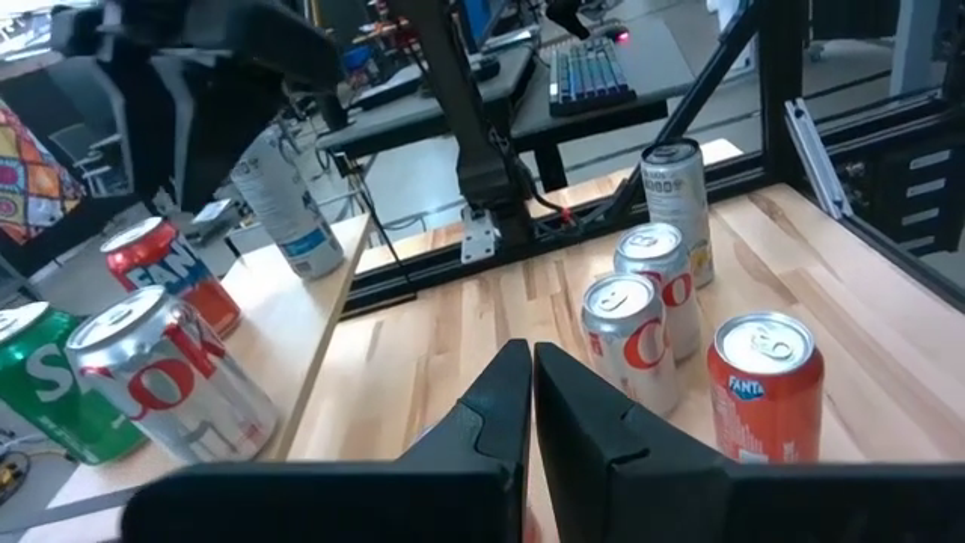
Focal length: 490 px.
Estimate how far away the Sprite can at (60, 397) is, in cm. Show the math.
Real size ≈ 12.5 cm
Edge pixels: (13, 309), (96, 463)
Apparent size = √((96 - 13)² + (463 - 309)²) = 175 px
Distance from the camera = focal length · real size / apparent size = 490 · 12.5 / 175 = 35.0 cm
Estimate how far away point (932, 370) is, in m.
0.375
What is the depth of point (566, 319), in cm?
56.2
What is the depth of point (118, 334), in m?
0.266
